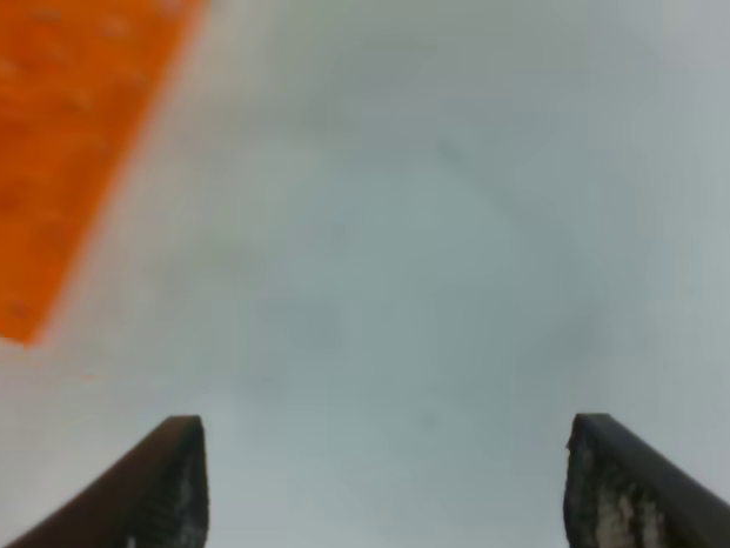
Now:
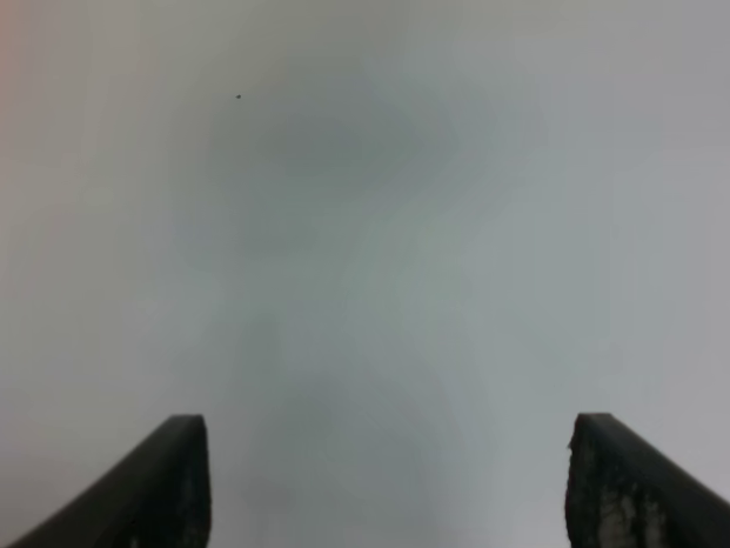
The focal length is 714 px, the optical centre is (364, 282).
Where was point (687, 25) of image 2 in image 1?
out of view
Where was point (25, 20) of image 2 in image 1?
[239, 221]
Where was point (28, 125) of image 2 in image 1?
[193, 384]
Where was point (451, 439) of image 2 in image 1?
out of view
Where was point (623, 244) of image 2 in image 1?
out of view
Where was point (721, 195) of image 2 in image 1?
out of view
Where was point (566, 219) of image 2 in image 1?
out of view
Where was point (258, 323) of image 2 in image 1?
out of view
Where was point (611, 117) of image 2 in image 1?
out of view
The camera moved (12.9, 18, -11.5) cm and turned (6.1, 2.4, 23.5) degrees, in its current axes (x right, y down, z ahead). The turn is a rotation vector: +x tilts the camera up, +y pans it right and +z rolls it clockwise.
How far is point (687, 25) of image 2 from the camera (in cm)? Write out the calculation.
In image 1: out of view, so can't triangulate
Depth ~ 40.6 cm
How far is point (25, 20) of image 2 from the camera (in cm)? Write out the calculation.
In image 1: (239, 221)
Lens distortion: small
Corrected for the turn = (239, 221) rotated by (-6.1, -2.4, -23.5) degrees = (210, 356)
Parallax in y = 356 - 20 = 336 px
Pixels from centre = 356 - 282 = 74 px
Depth = (focal length * move down - pixels from centre * move ahead) / parallax = (714 * 18 - 74 * (-11.5)) / 336 = (12852 - (-851)) / 336 = 13703 / 336 = 40.8 cm
